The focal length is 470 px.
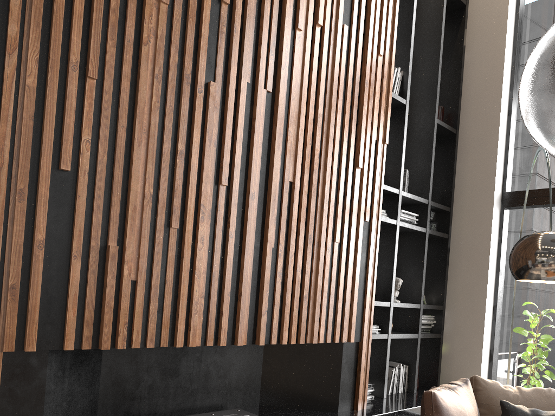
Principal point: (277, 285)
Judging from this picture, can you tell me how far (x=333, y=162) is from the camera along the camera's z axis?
135 inches

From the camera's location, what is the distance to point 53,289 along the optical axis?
2202 millimetres

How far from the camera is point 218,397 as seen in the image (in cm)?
342

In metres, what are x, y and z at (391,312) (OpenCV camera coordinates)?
(1.03, 0.25, 4.30)

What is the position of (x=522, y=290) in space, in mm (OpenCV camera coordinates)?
(2407, 48, 4666)

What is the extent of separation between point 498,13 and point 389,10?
1692 millimetres

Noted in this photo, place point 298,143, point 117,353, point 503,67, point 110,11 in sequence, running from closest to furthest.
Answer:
1. point 110,11
2. point 117,353
3. point 298,143
4. point 503,67

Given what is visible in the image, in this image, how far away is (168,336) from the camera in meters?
2.61

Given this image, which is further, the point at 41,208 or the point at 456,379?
the point at 456,379

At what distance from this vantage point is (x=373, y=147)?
374 centimetres

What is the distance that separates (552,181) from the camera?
178 inches

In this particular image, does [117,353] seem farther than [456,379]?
No

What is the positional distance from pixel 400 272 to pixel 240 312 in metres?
2.44

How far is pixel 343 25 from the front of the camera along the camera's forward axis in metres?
3.46

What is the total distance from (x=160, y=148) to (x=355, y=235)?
1.69m

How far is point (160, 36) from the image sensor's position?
248 centimetres

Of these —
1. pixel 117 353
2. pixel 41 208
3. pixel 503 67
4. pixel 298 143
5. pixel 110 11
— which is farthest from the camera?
pixel 503 67

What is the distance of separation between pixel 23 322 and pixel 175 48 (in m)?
1.61

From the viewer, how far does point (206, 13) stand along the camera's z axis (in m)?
2.65

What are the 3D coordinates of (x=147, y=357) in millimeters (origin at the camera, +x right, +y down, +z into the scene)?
(-828, 463, 3027)

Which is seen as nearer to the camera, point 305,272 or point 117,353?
point 117,353

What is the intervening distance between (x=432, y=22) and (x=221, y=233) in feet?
11.7

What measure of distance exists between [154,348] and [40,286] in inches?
41.0
